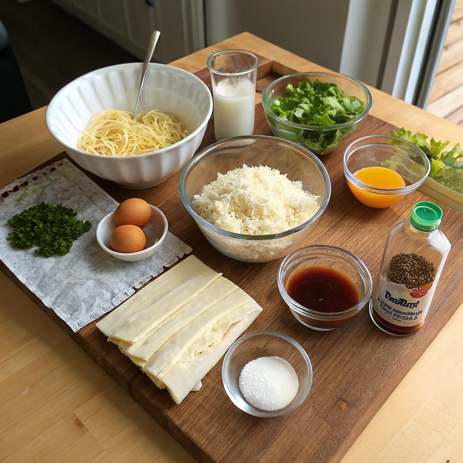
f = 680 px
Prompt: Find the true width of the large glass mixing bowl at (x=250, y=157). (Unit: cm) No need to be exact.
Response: 22 centimetres

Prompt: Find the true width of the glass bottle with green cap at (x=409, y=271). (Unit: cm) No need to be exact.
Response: 7 centimetres

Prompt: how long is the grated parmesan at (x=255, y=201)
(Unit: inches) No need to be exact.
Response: 7 inches

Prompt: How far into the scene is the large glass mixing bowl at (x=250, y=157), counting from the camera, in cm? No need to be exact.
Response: 103 centimetres

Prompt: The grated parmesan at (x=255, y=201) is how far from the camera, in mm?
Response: 911 millimetres

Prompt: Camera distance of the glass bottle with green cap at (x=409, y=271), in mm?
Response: 808 millimetres

